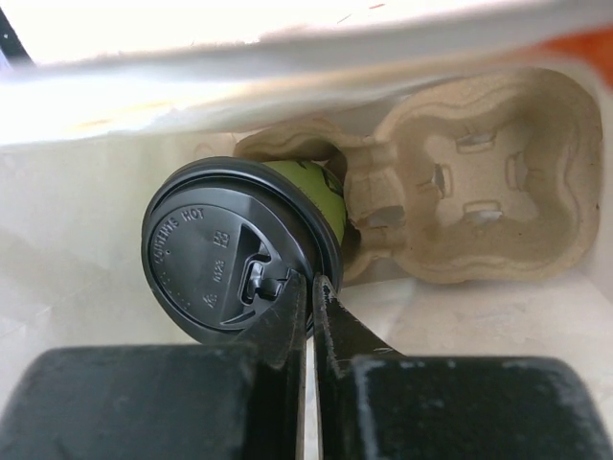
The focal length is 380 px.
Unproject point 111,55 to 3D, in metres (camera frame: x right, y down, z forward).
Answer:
(-0.161, -0.144, 0.297)

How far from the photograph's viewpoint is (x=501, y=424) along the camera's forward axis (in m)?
0.029

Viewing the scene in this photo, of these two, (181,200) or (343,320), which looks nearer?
(343,320)

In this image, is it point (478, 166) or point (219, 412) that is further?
point (478, 166)

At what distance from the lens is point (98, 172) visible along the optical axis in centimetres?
17.1

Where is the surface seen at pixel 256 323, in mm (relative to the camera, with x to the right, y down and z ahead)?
(-14, 21, 92)

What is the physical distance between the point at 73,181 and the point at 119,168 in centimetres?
2.7

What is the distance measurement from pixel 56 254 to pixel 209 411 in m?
0.155

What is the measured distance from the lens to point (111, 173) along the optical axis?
0.178 m

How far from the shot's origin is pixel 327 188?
20.5 cm

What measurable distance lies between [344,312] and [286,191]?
6.3cm

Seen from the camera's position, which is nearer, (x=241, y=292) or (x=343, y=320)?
(x=343, y=320)

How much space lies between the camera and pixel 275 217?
0.140 meters

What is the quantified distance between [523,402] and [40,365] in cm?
4.1

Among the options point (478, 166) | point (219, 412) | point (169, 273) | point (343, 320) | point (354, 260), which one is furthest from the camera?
point (354, 260)

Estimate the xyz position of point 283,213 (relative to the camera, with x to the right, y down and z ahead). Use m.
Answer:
(-0.012, -0.009, 0.143)

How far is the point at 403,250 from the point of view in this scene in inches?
8.85

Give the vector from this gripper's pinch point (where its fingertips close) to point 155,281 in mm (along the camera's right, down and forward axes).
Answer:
(-67, 2, 13)

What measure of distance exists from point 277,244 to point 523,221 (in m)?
0.138

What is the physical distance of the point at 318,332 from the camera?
0.288 ft

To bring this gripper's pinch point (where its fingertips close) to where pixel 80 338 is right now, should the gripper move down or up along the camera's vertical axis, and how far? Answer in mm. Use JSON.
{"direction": "down", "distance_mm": 25}

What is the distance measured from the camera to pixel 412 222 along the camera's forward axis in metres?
0.224

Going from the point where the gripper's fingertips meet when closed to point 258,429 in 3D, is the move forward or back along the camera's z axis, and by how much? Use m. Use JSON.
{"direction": "back", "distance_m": 0.108}

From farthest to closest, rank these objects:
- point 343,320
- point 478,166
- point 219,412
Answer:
point 478,166
point 343,320
point 219,412

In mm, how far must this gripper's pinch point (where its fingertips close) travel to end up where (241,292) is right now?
28

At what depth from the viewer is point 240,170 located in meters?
0.146
